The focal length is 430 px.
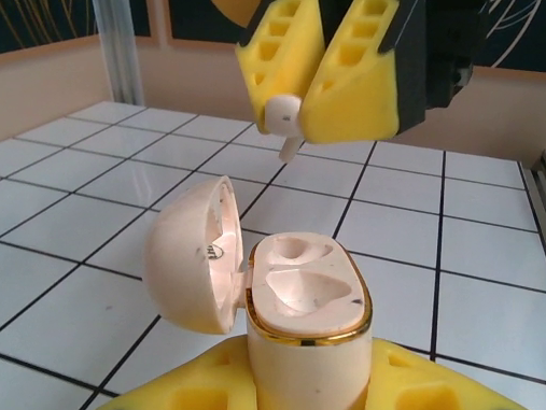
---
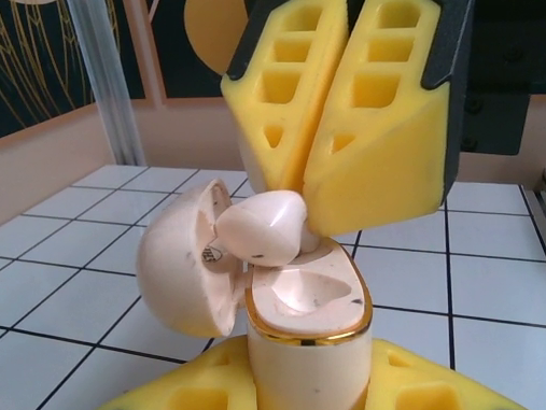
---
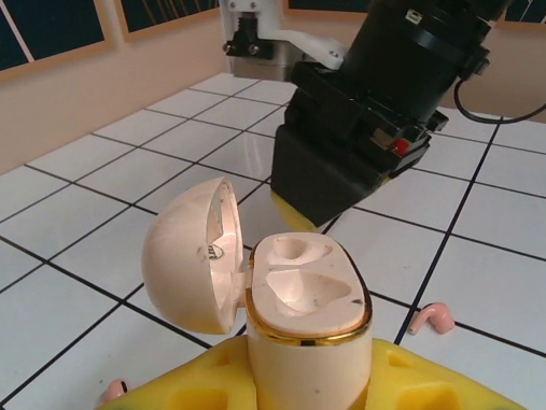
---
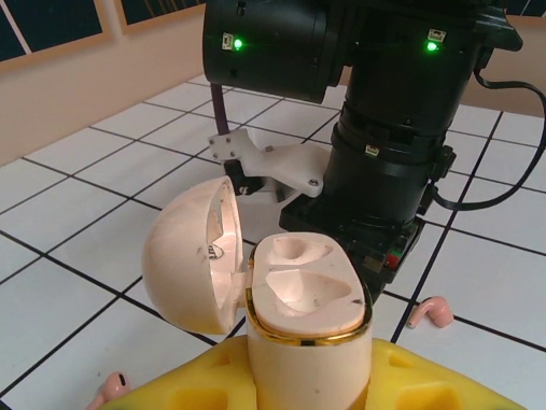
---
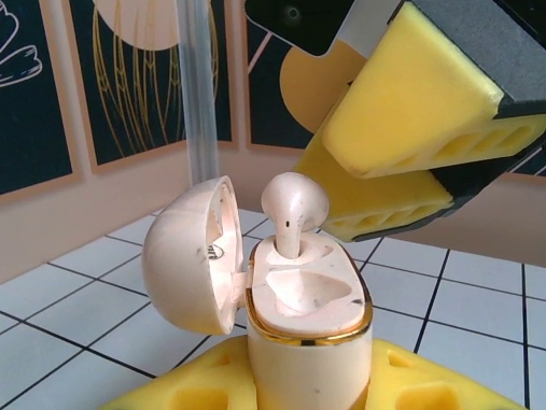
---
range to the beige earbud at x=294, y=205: 8.8 centimetres.
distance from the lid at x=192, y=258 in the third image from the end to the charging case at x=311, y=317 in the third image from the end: 2.2 centimetres.
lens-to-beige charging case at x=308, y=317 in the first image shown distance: 7.0 centimetres.
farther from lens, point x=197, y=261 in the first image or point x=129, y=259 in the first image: Point x=129, y=259 in the first image.
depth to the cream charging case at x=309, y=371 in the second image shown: 6.5 centimetres.
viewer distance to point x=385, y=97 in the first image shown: 15.0 centimetres.
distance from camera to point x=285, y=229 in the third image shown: 39.8 centimetres.
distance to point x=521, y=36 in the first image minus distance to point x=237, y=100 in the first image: -19.9 centimetres.
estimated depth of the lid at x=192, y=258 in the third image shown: 6.6 centimetres.
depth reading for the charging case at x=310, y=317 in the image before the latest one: 6.8 centimetres.
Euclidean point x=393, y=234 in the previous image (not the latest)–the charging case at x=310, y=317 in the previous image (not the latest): 16.6 centimetres.
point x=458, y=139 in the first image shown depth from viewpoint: 65.7 centimetres.
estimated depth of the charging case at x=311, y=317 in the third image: 6.9 centimetres.
